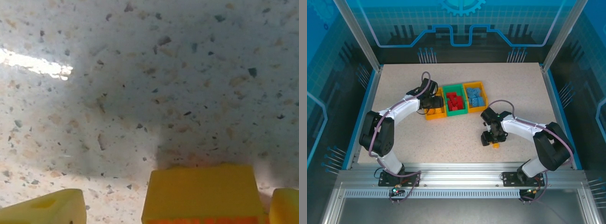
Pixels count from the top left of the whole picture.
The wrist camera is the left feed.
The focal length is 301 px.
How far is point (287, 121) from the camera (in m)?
0.090
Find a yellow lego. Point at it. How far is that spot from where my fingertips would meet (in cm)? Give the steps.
Where the fingertips would meet: at (177, 203), depth ≈ 9.3 cm
Yellow lego: at (202, 208), depth ≈ 7.9 cm
Forward = object depth − fingertip depth = 7.9 − 9.3 = -1.4 cm
Right of the fingertips ≈ 0.7 cm
Down from the fingertips ≈ -0.4 cm
Total distance = √(forward² + right² + down²) = √((-1.4)² + 0.7² + (-0.4)²) = 1.6 cm
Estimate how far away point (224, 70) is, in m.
0.084
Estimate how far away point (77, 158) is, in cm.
10.2
